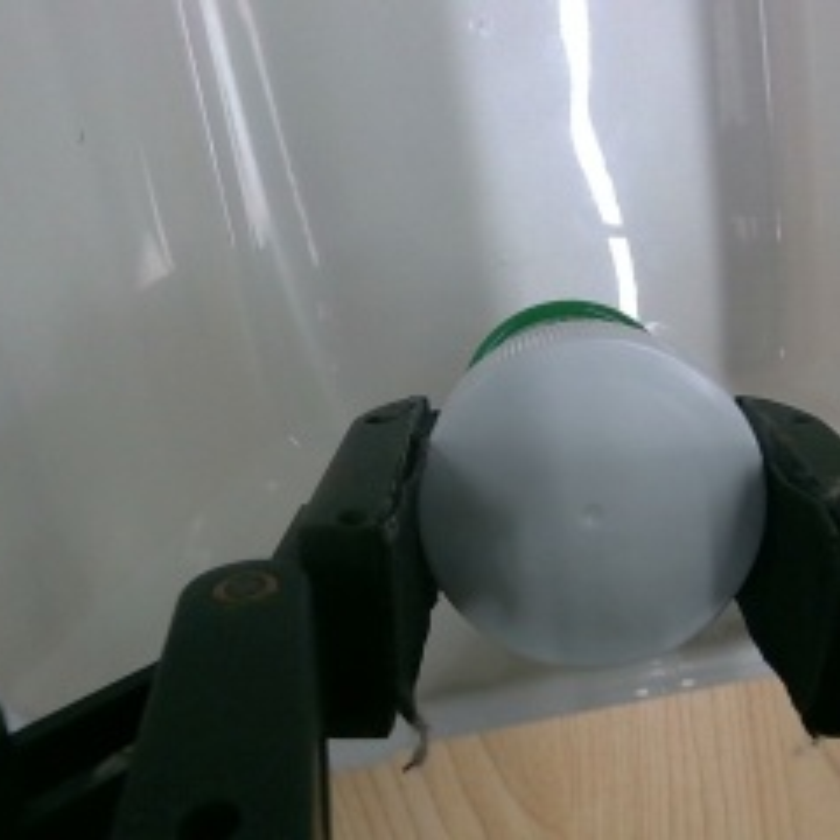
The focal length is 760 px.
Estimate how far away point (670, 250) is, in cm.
21.2
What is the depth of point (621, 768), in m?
0.25
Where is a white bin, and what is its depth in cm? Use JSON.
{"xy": [173, 222], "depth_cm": 19.1}
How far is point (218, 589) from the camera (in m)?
0.07
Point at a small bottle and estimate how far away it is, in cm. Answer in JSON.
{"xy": [589, 495], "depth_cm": 8.6}
